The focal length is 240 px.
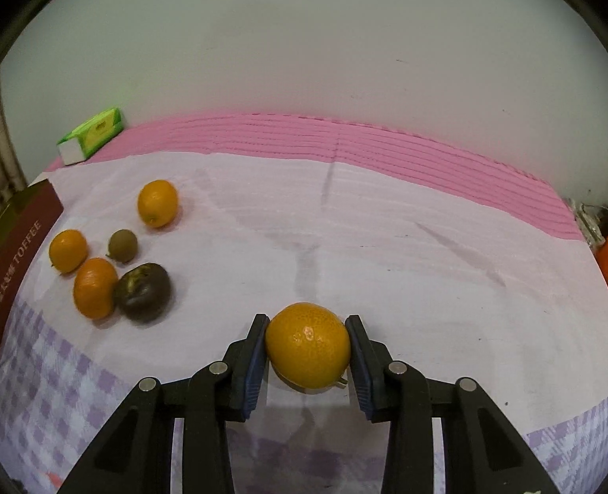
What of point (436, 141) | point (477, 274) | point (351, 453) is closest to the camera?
point (351, 453)

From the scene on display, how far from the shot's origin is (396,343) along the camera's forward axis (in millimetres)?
119

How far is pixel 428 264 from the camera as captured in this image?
0.16m

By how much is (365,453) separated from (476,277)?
14.9cm

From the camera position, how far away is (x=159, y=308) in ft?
0.39

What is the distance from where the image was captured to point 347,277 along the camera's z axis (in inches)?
5.83

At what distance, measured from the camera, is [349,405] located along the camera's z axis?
0.10m

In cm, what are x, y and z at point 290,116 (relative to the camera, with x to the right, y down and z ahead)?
(-2.1, -20.4, 34.2)

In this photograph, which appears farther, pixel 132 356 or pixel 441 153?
pixel 441 153

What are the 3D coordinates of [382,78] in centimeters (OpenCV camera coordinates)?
(11.4, -25.1, 28.2)

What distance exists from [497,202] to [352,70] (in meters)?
0.27

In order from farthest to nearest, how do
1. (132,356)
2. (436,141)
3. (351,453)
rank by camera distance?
1. (436,141)
2. (132,356)
3. (351,453)

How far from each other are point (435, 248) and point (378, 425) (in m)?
0.14

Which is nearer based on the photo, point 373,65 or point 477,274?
point 477,274

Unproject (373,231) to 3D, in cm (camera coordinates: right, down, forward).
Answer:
(5.3, -1.2, 17.8)

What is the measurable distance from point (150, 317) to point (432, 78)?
0.43 metres

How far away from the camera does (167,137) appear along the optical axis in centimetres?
30.8

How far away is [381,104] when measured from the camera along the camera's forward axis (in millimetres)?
313

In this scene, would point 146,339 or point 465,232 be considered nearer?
point 146,339

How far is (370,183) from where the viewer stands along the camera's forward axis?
0.738 feet

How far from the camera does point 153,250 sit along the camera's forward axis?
0.16m

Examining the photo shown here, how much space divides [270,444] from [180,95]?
0.49m

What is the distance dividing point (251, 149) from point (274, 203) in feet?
0.37
